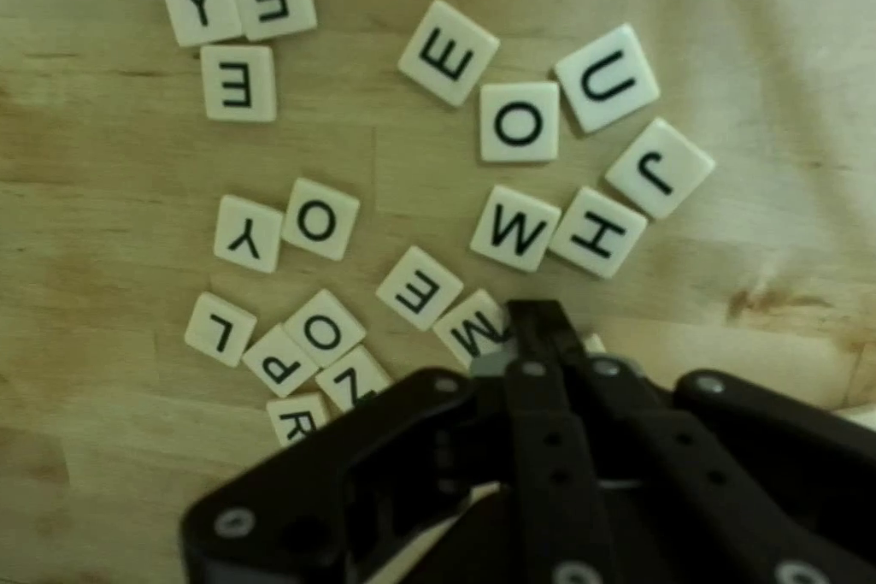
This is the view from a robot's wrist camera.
- Estimate the tile near (451, 48)'s real width, not how big it looks in the image.
- About 1.9 centimeters, judging by the image.
- Depth reading at the tile near (451, 48)?
- About 15.1 centimeters from the camera.
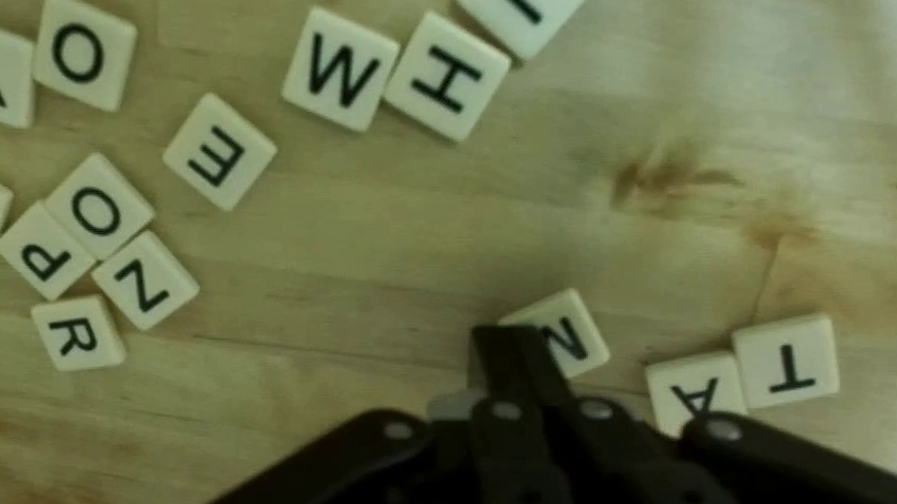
- Depth reading at the tile near (217, 155)?
- About 16.3 centimeters from the camera.
